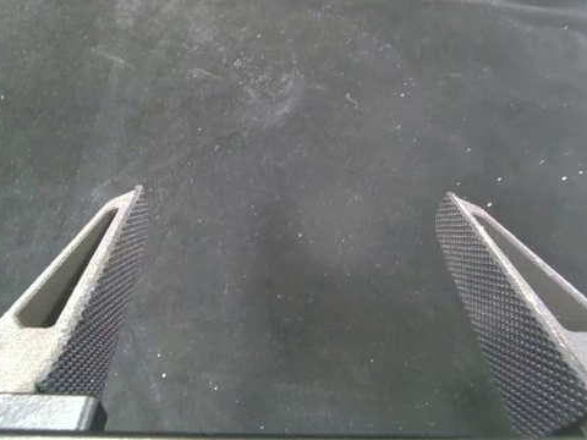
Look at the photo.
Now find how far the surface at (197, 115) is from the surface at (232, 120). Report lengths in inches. 0.8 inches
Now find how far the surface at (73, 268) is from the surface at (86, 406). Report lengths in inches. 1.5 inches
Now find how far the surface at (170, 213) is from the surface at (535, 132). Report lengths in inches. 9.2 inches
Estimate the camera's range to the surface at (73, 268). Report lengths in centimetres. 9.3 centimetres
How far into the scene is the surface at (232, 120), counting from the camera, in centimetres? 23.5 centimetres
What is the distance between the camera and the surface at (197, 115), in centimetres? 23.2 centimetres
